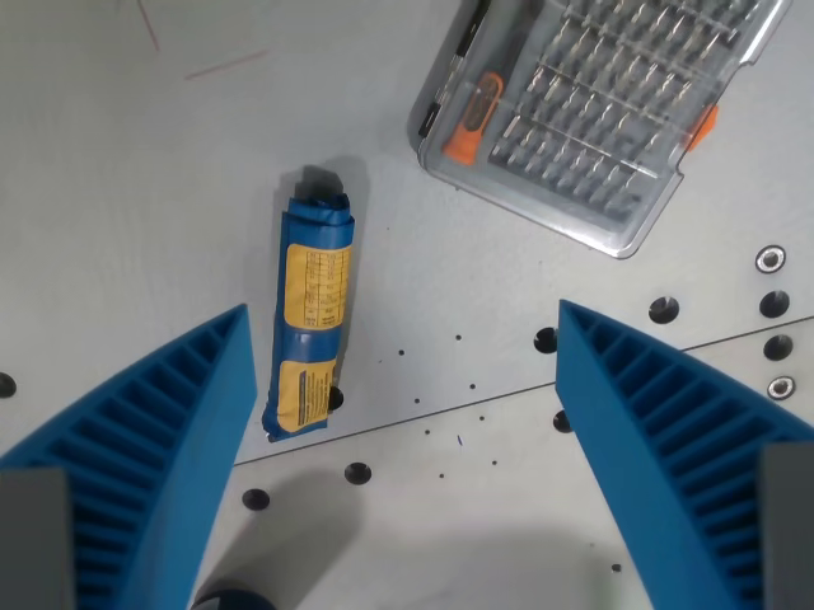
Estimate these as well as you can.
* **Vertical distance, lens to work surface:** 41.2 cm
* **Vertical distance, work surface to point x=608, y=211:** 1.6 cm
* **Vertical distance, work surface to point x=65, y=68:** 0.0 cm
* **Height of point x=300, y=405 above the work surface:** 2.8 cm
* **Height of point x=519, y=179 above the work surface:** 1.6 cm
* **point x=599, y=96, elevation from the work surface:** 1.6 cm
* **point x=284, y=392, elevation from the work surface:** 2.7 cm
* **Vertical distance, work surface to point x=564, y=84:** 1.6 cm
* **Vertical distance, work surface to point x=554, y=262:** 0.0 cm
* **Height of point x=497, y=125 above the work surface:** 1.8 cm
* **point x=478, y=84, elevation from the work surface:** 1.7 cm
